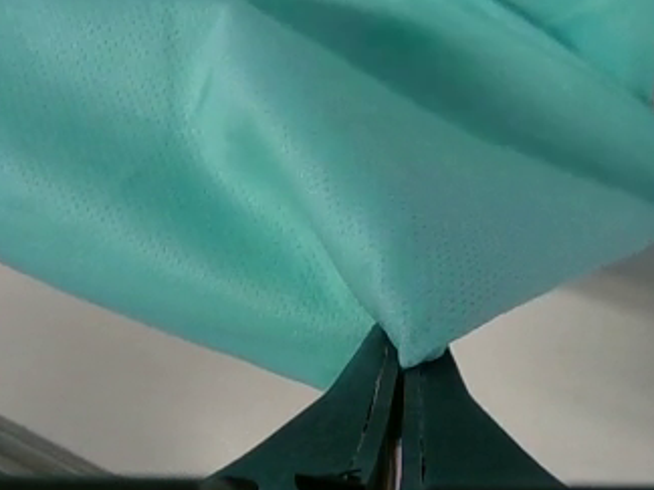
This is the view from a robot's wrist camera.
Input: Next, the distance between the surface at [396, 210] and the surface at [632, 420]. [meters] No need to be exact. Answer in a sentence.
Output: The real-world distance between the surface at [396, 210] and the surface at [632, 420] is approximately 0.19 m.
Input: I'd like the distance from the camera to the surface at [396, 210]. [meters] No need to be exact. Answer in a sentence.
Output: The surface at [396, 210] appears at a camera distance of 0.14 m.
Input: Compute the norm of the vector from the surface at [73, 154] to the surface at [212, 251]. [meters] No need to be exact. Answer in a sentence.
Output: The real-world distance between the surface at [73, 154] and the surface at [212, 251] is approximately 0.04 m.
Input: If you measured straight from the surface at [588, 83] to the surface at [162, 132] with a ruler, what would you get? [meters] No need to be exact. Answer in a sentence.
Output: The vector from the surface at [588, 83] to the surface at [162, 132] has a length of 0.13 m.
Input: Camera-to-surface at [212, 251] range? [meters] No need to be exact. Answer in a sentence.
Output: The depth of the surface at [212, 251] is 0.17 m.
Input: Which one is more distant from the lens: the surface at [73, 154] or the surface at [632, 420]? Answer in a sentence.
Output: Depth comparison of the surface at [73, 154] and the surface at [632, 420]: the farther is the surface at [632, 420].
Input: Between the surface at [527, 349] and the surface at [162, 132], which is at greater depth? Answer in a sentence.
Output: Comparing the surface at [527, 349] with the surface at [162, 132], the object at greater depth is the surface at [527, 349].
